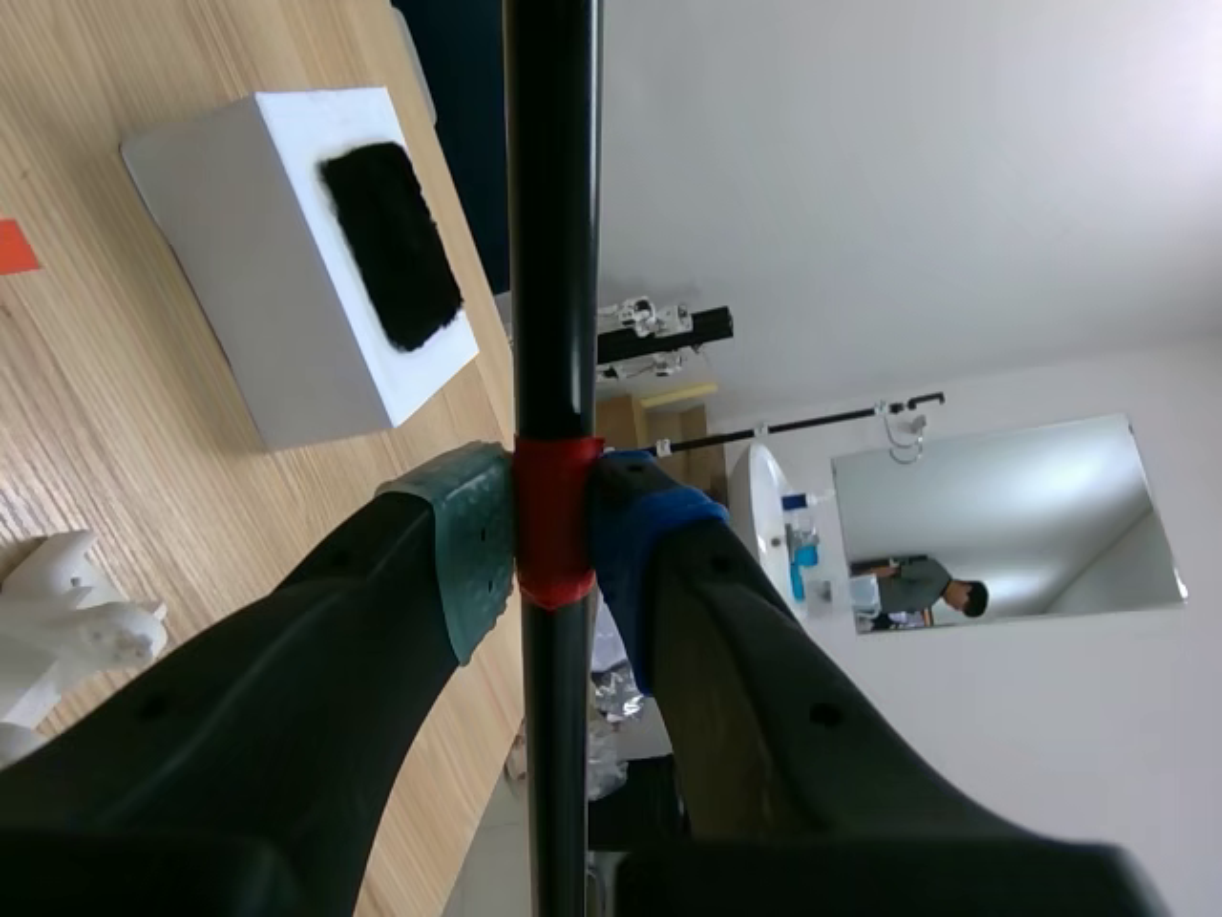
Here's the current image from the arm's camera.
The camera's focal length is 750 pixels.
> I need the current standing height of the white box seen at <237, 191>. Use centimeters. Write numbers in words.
Eight centimetres.
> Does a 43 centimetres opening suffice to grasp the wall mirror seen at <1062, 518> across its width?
No.
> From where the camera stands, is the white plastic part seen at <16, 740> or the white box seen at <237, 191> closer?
The white plastic part.
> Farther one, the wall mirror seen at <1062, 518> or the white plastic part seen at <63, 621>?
The wall mirror.
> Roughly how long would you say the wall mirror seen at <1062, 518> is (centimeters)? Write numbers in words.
One hundred two centimetres.
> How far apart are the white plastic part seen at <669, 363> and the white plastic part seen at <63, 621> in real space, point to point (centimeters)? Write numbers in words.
Two hundred thirty-one centimetres.
